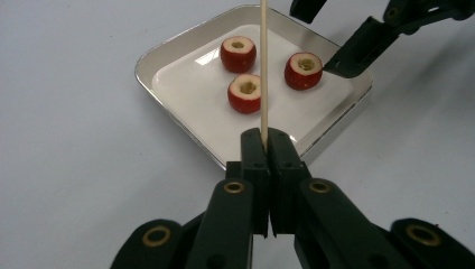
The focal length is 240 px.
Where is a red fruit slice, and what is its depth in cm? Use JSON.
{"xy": [304, 66], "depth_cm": 19.5}
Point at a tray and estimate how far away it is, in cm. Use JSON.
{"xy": [182, 75], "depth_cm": 21.0}
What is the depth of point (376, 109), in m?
0.197
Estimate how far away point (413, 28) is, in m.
0.132
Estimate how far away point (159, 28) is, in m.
0.251
